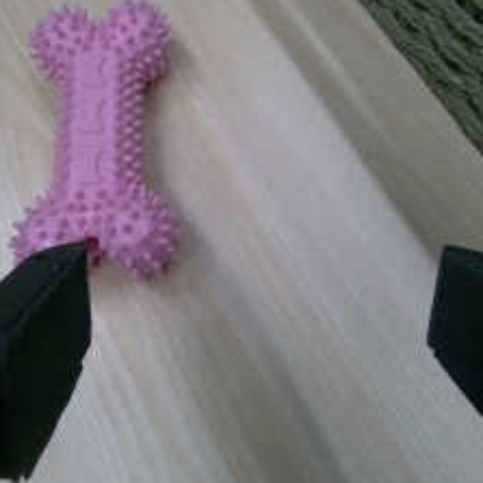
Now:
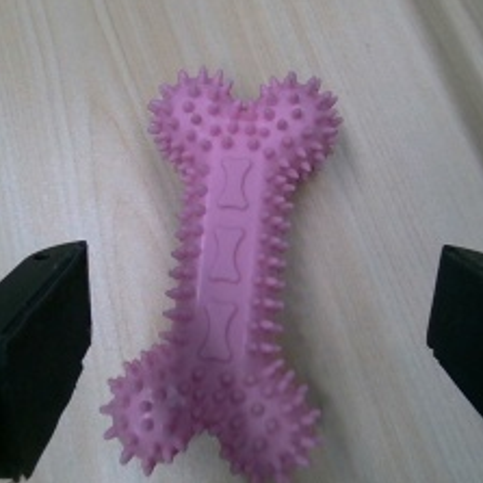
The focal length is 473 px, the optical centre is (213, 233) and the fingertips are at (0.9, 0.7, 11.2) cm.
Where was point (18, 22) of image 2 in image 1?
out of view
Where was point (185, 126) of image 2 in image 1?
[54, 41]
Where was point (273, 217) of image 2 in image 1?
[126, 89]
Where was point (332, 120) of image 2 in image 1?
[162, 24]
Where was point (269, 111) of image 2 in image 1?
[114, 22]
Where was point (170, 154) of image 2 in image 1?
[48, 69]
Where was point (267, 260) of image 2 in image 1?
[123, 117]
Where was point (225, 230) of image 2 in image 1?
[89, 100]
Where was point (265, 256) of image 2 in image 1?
[121, 114]
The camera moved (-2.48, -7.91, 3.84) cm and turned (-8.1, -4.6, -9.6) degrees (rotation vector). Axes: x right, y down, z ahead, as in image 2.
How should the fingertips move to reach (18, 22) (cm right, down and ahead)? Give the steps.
Match in image 1: out of view, so can't triangulate
Depth by eye ≈ 18.9 cm
Right of the camera = (x - centre x) × depth / focal length = (18 - 213) × 18.9 / 473 = -7.8 cm
Down from the camera = (y - centre y) × depth / focal length = (22 - 233) × 18.9 / 473 = -8.4 cm
Offset = (right, down, depth) - fingertips = (-7.8, -8.4, 18.9) - (0.9, 0.7, 11.2) = (-8.7, -9.1, 7.7) cm
If I closed now, would that point be between the fingertips? no
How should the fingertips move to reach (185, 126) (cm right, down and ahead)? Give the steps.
Match in image 1: (54, 41)
Lens distortion: small
With the camera's turn undone = (54, 41) rotated by (8.1, 4.6, 9.6) degrees = (126, -59)
Shift in y = -59 - 126 = -185 px
Pixels from centre = -59 - 233 = -292 px
Depth = (focal length × move down - pixels from centre × move ahead) / shift = (473 × (-7.91) - (-292) × 3.84) / (-185) = (-3741.43 - (-1121.28)) / (-185) = -2620.15 / (-185) = 14.2 cm
Right of the camera = (x - centre x) × depth / focal length = (185 - 213) × 14.2 / 473 = -0.8 cm
Down from the camera = (y - centre y) × depth / focal length = (126 - 233) × 14.2 / 473 = -3.2 cm
Offset = (right, down, depth) - fingertips = (-0.8, -3.2, 14.2) - (0.9, 0.7, 11.2) = (-1.7, -3.9, 3.0) cm
If I closed now, would that point be between the fingertips? no
